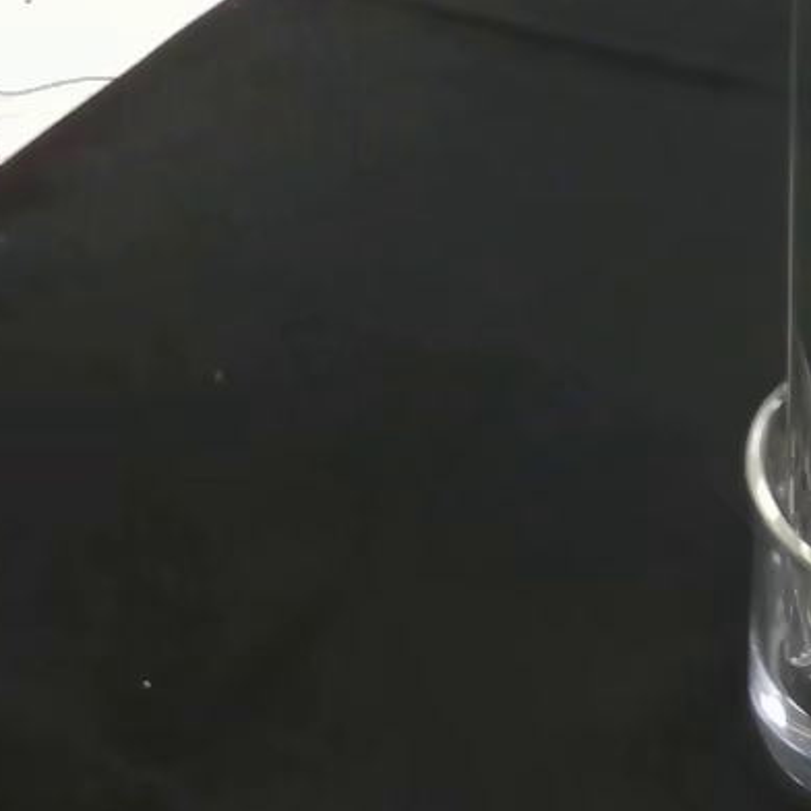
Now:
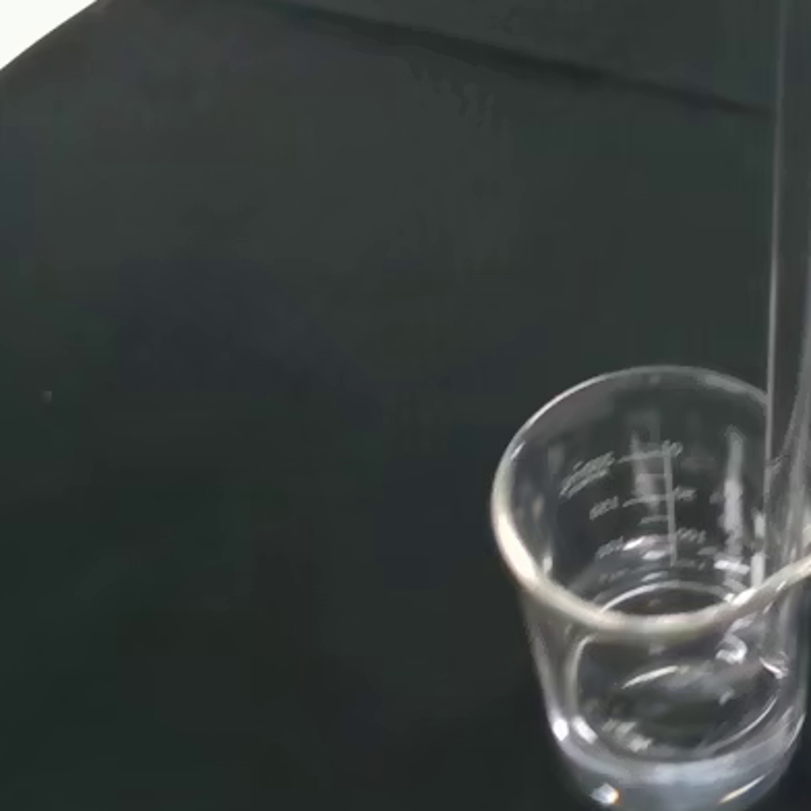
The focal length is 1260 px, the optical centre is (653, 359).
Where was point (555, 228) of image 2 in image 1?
[703, 228]
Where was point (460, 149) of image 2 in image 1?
[602, 150]
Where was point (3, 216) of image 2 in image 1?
[154, 199]
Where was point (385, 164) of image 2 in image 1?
[530, 162]
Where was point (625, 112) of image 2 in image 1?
[764, 119]
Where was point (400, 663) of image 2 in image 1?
[585, 643]
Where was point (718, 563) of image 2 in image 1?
out of view
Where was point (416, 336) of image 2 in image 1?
[574, 327]
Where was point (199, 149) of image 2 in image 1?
[345, 142]
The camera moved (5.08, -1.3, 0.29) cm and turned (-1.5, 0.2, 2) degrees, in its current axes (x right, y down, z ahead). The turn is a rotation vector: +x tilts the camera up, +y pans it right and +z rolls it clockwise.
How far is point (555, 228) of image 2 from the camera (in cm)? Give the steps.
Match in image 1: (703, 228)
Lens distortion: small
Without the rotation = (703, 228) rotated by (1.5, -0.2, -2) degrees = (694, 193)
Parallax in x = 694 − 555 = 139 px
Pixels from centre = 694 − 653 = 41 px
Depth = (focal length × move right − pixels from centre × move ahead) ÷ parallax = (1260 × 5.08 − 41 × 0.29) ÷ 139 = (6400.8 − 11.89) ÷ 139 = 6388.91 ÷ 139 = 46.0 cm
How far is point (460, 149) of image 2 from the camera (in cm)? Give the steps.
Match in image 1: (602, 150)
Lens distortion: small
Without the rotation = (602, 150) rotated by (1.5, -0.2, -2) degrees = (589, 118)
Parallax in x = 589 − 460 = 129 px
Pixels from centre = 589 − 653 = -64 px
Depth = (focal length × move right − pixels from centre × move ahead) ÷ parallax = (1260 × 5.08 − (-64) × 0.29) ÷ 129 = (6400.8 − (-18.56)) ÷ 129 = 6419.36 ÷ 129 = 49.8 cm
